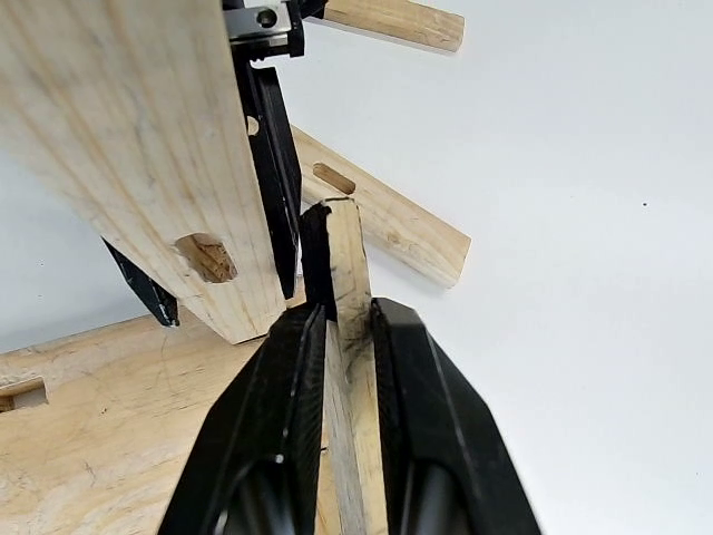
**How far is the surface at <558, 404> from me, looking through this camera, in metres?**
roughly 0.258 m

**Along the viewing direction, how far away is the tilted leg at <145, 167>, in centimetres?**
roughly 6.4 cm

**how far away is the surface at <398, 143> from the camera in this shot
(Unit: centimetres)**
roughly 26.2 cm

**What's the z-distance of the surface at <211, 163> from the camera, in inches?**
roughly 2.7 in

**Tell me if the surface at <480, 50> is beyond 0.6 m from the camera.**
no

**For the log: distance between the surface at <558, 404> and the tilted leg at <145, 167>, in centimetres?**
roughly 29.7 cm

